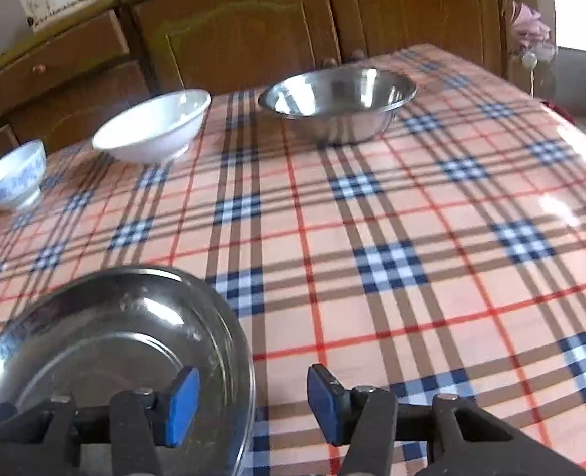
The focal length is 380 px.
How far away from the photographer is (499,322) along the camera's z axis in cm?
18.4

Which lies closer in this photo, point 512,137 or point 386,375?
point 386,375

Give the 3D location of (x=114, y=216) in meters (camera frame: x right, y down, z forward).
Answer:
(-0.179, -0.026, 0.352)

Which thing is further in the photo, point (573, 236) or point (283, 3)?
point (283, 3)

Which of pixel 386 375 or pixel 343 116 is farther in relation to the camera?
pixel 343 116

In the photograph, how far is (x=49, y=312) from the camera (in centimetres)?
18.7

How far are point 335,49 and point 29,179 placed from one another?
0.590 metres

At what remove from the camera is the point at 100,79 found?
680 millimetres

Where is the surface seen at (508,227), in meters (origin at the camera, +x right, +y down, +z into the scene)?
(0.155, -0.011, 0.240)

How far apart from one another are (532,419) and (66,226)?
1.443ft

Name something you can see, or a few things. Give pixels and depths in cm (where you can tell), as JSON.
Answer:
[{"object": "small blue-patterned bowl", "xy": [9, 177], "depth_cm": 37.7}, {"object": "white bowl", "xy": [153, 126]}, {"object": "steel bowl", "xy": [338, 103], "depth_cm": 42.7}]

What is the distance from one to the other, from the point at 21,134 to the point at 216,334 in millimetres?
884

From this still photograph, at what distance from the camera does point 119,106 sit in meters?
0.726

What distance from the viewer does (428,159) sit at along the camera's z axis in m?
0.326

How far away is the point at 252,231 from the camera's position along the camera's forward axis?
0.286 meters

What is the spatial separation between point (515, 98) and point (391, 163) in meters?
0.236

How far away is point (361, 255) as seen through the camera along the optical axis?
0.805 ft

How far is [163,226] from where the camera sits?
31.7cm
